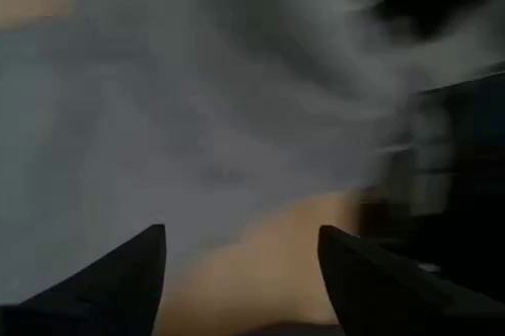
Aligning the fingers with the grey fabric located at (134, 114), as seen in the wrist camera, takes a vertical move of 0.9 in up.
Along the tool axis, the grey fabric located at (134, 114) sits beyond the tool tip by 5.8 in.
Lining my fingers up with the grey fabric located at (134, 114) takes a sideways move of 2.8 in to the left.
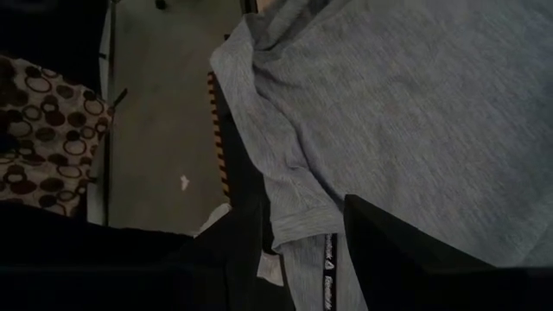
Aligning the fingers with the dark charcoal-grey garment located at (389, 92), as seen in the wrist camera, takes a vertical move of 1.1 in up.
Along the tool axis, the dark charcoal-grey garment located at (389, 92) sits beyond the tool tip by 4.6 in.
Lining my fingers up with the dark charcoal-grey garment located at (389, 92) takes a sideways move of 2.8 in to the right.
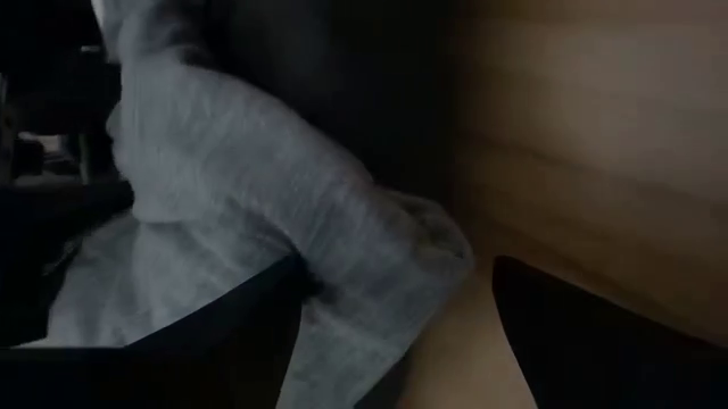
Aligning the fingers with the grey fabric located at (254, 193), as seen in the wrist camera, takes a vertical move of 0.8 in up.
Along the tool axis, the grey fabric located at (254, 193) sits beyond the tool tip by 0.4 in.
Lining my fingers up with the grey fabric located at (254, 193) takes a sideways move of 1.7 in to the left.
